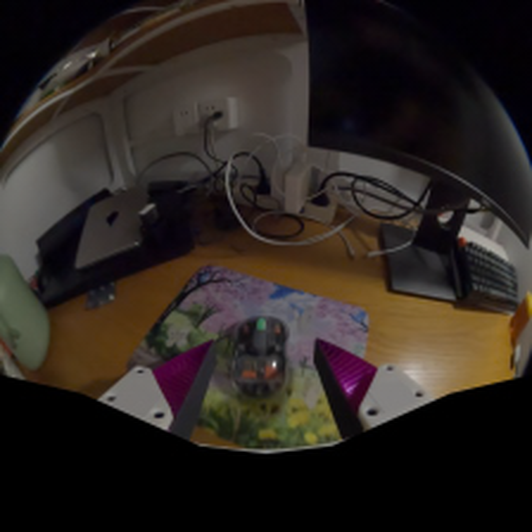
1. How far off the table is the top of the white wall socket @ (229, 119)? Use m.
0.25
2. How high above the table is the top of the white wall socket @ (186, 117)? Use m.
0.25
